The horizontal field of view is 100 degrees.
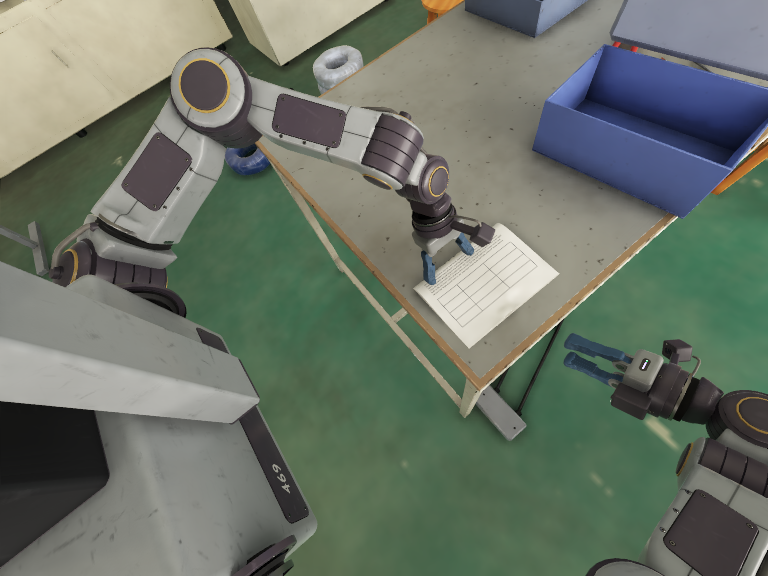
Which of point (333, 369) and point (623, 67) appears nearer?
point (623, 67)

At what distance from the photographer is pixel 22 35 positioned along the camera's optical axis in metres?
2.00

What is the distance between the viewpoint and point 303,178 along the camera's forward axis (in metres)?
0.79

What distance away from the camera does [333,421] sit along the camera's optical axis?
4.131 feet

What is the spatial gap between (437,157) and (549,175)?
36.7cm

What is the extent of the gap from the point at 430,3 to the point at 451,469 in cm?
203.1

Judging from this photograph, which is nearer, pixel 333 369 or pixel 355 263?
pixel 333 369

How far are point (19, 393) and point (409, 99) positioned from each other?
35.73 inches

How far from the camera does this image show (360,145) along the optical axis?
370 mm

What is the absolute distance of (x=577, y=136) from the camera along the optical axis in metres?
0.60

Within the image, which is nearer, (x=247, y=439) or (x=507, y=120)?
(x=247, y=439)

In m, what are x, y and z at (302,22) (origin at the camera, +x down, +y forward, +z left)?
(-1.859, 2.269, 0.571)

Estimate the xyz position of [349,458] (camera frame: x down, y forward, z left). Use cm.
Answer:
(62.7, 119.2, 12.7)

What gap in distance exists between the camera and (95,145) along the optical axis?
96.45 inches

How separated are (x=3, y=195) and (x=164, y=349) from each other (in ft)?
11.44

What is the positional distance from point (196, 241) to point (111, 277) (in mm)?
1641

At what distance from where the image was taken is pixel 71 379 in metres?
0.17

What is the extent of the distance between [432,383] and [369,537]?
546 mm

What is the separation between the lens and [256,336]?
4.870 feet

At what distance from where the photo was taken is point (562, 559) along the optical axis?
3.166 ft

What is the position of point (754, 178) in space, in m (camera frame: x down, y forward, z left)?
(-0.461, 1.362, -1.558)

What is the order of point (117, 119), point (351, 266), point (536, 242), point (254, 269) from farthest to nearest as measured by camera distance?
1. point (117, 119)
2. point (254, 269)
3. point (351, 266)
4. point (536, 242)

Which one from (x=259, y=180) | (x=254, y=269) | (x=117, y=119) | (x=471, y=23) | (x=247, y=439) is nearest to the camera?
(x=247, y=439)
